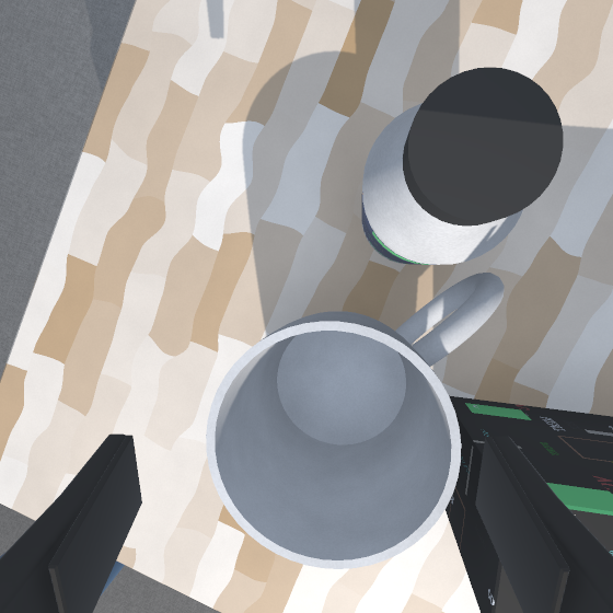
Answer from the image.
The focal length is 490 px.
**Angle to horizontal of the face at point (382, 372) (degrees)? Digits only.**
0

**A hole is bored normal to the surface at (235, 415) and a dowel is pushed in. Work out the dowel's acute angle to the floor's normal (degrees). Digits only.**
88

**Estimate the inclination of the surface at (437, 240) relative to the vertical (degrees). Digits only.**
20

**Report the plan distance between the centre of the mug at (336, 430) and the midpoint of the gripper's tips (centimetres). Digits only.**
0.9

